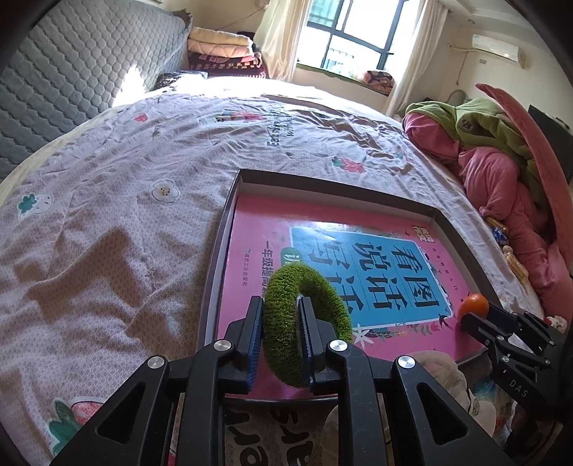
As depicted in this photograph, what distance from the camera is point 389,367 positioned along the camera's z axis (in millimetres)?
66

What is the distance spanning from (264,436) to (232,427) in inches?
0.74

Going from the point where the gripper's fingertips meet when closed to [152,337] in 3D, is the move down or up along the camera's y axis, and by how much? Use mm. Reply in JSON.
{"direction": "down", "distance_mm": 28}

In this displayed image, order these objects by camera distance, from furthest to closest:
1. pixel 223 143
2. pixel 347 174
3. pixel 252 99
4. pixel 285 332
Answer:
pixel 252 99, pixel 347 174, pixel 223 143, pixel 285 332

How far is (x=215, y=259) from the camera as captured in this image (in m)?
0.152

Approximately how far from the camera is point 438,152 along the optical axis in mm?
687

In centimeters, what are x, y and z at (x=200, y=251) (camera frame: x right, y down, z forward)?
(-7.0, 0.4, 17.9)

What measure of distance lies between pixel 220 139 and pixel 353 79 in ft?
9.404

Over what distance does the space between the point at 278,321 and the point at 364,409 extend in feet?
0.212

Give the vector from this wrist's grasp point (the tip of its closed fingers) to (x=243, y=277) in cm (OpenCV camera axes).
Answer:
(-3.1, -1.0, 4.0)

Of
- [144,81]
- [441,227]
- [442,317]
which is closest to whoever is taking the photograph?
[442,317]

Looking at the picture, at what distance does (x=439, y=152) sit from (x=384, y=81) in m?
2.301

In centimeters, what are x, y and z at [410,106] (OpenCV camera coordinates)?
(66.3, -72.7, 83.8)

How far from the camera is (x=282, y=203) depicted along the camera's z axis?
0.826 ft

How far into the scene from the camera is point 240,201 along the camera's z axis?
23.7cm

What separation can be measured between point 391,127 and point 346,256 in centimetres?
83.9

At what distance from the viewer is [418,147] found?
74.0 cm

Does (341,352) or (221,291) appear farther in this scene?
(221,291)

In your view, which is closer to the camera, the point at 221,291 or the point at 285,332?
the point at 285,332

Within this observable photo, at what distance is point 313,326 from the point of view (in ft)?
0.294

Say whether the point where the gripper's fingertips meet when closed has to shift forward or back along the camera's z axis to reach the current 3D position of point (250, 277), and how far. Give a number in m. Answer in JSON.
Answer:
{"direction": "forward", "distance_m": 0.041}

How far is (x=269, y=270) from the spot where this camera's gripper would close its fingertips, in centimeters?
5.4

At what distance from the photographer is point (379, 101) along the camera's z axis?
7.453ft

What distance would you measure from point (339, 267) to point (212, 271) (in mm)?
113

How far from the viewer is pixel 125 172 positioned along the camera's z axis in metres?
0.220

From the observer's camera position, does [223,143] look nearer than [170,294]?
No

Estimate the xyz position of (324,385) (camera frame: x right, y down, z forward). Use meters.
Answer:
(0.014, 0.046, 0.062)
